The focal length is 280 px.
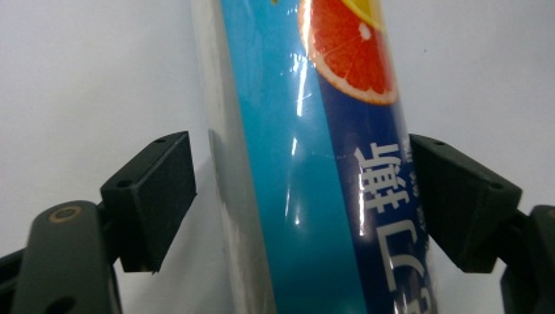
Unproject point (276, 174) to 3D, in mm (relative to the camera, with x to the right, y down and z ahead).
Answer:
(0, 5, 73)

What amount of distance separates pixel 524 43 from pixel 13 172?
0.224 metres

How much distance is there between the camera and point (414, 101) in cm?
11.8

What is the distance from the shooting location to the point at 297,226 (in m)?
0.071

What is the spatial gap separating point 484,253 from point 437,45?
0.090m

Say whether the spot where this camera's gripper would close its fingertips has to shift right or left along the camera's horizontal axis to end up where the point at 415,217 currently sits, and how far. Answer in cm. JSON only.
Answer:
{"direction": "right", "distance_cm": 2.3}

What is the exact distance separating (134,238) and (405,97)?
11.1 centimetres

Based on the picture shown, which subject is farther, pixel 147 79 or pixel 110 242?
pixel 147 79

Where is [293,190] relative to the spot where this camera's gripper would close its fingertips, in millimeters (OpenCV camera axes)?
(-6, 2, -41)

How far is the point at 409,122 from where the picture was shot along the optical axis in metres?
0.117

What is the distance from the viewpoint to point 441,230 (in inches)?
3.13

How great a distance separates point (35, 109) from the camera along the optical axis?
0.384 feet

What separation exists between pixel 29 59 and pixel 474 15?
0.193 m

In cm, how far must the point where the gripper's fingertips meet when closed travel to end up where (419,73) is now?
6.6

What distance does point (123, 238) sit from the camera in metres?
0.070

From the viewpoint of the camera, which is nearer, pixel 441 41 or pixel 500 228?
pixel 500 228

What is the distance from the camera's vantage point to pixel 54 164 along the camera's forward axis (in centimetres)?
11.5

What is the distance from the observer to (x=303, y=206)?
0.071 meters

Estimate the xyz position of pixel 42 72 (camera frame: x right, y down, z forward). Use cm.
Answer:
(-9.8, -3.5, 11.8)

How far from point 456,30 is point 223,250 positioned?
0.447 feet

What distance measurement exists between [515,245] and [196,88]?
0.376 ft

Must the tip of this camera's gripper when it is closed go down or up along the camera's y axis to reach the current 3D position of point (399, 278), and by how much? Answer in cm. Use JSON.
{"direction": "down", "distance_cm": 2.4}

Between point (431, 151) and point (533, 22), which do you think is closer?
point (431, 151)

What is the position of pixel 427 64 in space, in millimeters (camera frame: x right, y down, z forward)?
(65, -39, 120)

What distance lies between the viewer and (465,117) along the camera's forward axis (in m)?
0.118
